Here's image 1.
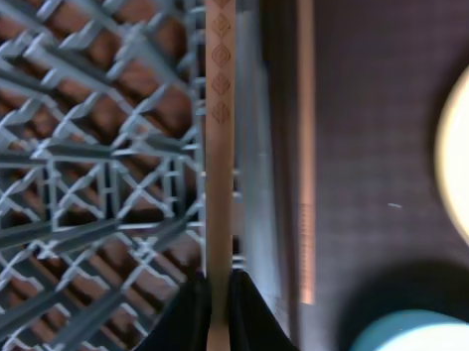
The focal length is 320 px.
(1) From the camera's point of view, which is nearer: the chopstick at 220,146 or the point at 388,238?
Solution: Closer: the chopstick at 220,146
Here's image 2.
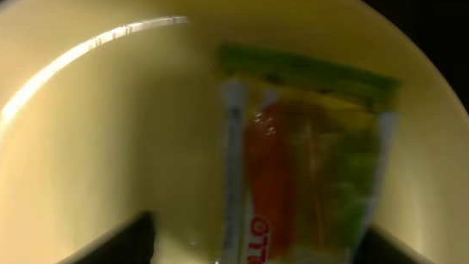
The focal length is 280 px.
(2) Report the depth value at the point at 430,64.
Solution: 7.7 cm or so.
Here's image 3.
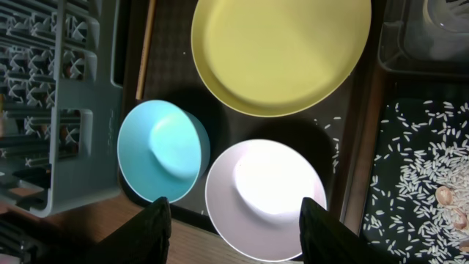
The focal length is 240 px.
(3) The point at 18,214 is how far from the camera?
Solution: It's roughly 47.4 cm from the lens.
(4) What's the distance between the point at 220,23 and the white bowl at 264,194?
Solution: About 20.9 cm.
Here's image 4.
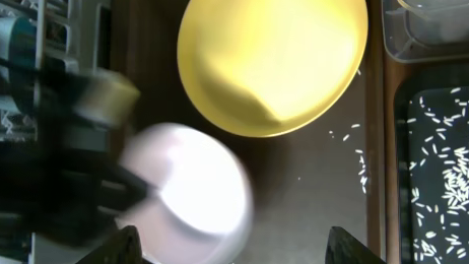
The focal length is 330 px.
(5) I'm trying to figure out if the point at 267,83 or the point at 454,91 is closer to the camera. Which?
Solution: The point at 454,91, it seems.
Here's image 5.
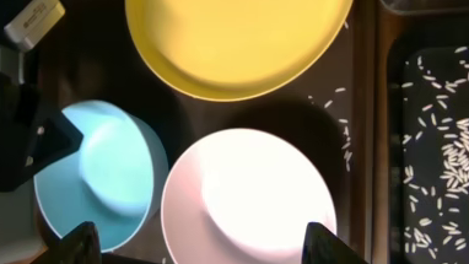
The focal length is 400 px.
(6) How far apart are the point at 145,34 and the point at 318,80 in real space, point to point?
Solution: Looks like 15.0 cm.
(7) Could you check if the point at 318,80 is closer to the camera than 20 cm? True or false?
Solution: False.
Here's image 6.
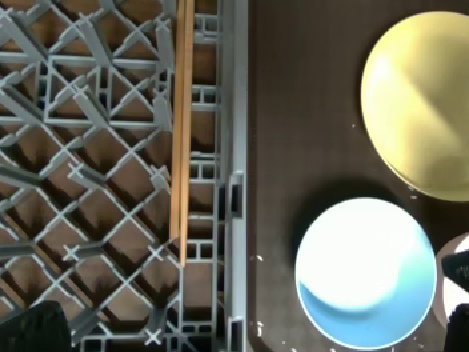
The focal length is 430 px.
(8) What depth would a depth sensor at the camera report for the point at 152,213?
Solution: Roughly 37.6 cm from the viewpoint.
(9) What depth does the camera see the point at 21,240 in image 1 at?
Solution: 20.6 cm from the camera.
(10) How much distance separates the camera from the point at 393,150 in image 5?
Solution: It's 27.9 cm away.
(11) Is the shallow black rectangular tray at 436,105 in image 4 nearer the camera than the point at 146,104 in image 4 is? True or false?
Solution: True.
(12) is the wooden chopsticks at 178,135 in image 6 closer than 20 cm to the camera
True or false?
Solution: False.
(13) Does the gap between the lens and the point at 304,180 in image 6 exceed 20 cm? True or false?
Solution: True.
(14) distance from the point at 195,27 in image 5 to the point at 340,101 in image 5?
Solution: Close to 13.1 cm.
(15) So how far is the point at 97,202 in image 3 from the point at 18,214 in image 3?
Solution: My estimate is 23.5 cm.
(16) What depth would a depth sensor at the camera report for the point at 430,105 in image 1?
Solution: It's 23.3 cm away.
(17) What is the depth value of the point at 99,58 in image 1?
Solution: I'd say 24.1 cm.
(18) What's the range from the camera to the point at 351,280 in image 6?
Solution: It's roughly 38.6 cm from the lens.
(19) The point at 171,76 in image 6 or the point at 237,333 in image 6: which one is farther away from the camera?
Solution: The point at 171,76 in image 6 is further away.
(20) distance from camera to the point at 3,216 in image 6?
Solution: About 35.6 cm from the camera.
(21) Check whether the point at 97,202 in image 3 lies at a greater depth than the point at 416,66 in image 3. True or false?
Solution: True.
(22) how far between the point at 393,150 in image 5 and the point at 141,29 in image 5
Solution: Somewhere around 21.8 cm.
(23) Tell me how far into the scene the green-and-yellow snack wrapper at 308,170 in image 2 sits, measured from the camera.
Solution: 8.3 cm or so.
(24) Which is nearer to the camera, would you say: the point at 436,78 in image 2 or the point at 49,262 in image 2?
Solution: The point at 436,78 in image 2.
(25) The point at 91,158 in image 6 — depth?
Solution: Roughly 37.6 cm.
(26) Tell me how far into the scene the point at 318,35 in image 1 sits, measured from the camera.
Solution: Approximately 23.7 cm.
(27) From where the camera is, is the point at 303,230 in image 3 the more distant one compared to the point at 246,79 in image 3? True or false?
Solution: False.
